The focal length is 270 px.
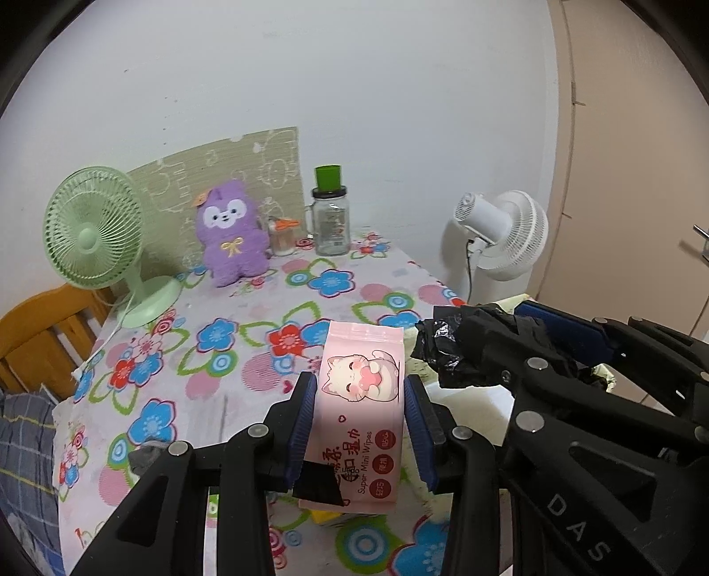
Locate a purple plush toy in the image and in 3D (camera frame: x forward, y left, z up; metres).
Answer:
(231, 235), at (0.473, 0.243, 0.144)

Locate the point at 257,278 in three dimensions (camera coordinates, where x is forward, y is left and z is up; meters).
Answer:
(0.514, 0.199, 0.063)

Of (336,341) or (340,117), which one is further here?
(340,117)

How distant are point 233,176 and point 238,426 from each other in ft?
1.69

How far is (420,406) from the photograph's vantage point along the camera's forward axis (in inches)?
3.70

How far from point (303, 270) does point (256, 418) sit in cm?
32.1

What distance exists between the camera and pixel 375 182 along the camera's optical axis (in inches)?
25.91

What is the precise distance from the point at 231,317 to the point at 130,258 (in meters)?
0.22

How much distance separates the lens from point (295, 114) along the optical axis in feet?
1.59

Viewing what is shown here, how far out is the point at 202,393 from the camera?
29.7cm

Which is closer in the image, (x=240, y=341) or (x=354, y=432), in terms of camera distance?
(x=354, y=432)

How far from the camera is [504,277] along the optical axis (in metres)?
0.70

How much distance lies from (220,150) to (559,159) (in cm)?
120.7

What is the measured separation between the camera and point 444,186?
74.0 cm

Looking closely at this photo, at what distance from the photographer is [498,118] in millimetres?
655

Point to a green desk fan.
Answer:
[95, 235]

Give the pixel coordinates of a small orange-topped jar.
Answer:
(284, 237)

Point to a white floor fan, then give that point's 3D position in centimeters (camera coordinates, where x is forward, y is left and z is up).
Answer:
(501, 235), at (67.3, -40.6, 21.1)

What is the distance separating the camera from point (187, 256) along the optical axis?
0.56m

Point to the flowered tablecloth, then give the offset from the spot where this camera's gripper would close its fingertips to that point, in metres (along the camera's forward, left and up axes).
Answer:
(248,336), offset (0.250, 0.160, -0.005)

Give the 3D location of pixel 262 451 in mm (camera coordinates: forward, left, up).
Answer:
(71, 28, -43)

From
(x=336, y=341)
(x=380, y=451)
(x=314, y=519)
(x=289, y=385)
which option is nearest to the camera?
(x=380, y=451)

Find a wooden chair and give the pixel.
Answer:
(40,336)
